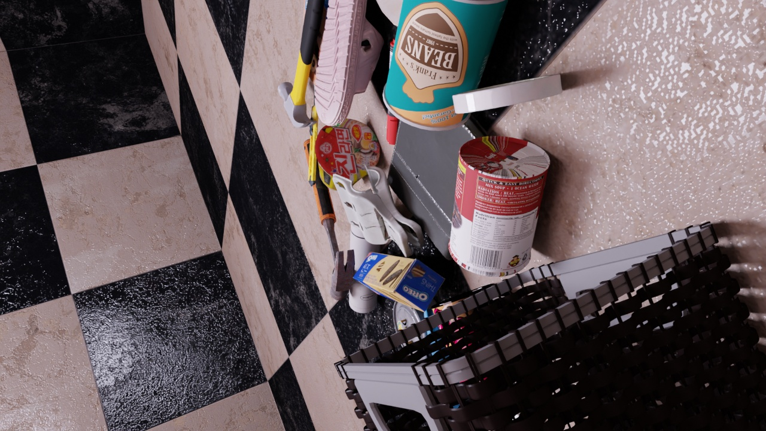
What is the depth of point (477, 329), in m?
0.610
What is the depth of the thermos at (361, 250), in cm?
96.2
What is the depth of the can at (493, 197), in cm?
55.6
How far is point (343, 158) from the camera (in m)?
0.838
